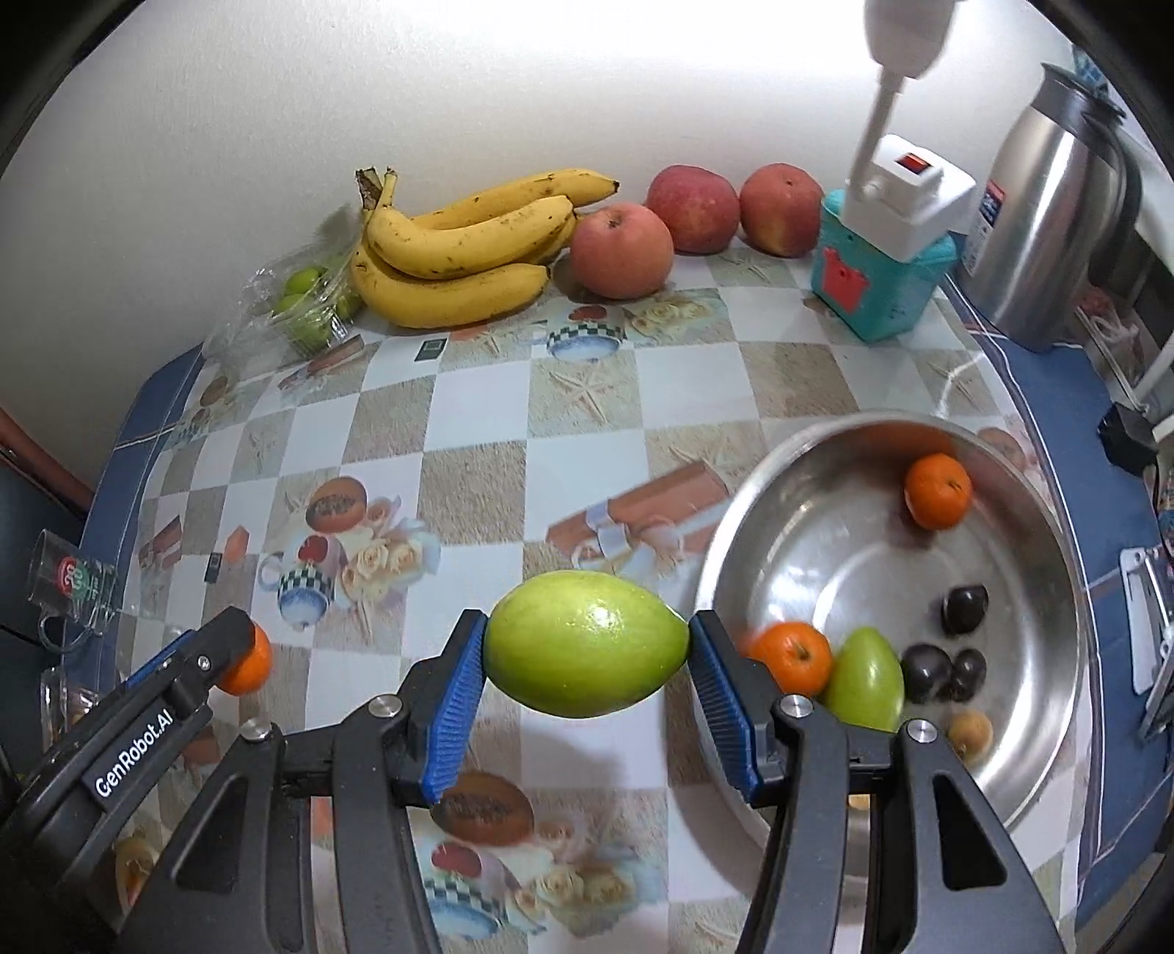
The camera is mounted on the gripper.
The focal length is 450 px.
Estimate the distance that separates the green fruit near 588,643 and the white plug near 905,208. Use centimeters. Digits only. 24.5
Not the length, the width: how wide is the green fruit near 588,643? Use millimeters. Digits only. 50
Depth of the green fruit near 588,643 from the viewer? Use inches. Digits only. 3.9
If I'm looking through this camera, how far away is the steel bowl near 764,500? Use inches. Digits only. 7.5
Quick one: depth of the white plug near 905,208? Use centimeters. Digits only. 14.5
